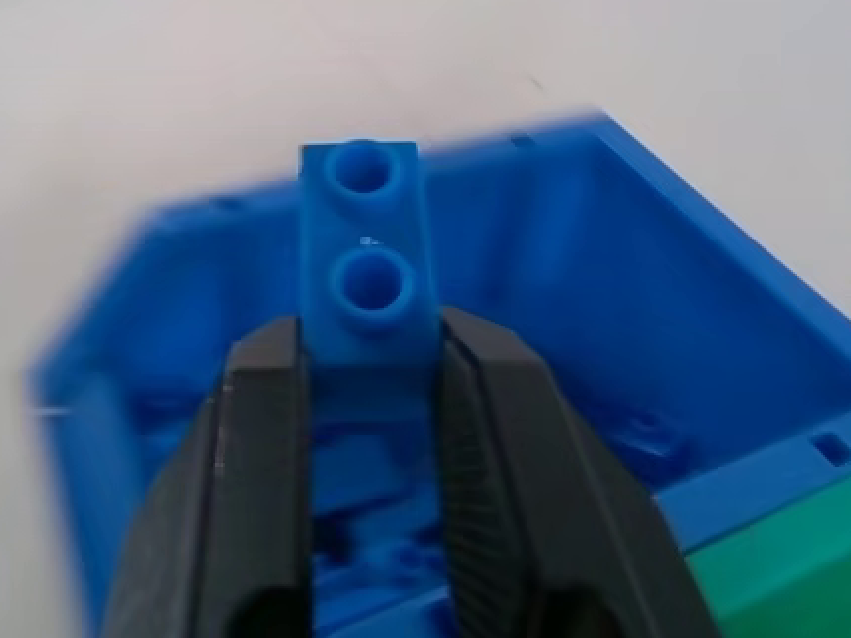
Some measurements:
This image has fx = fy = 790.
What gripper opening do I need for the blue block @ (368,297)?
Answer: 1.6 cm.
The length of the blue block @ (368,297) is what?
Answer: 3.6 cm.
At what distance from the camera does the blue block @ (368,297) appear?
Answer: 9.4 cm.
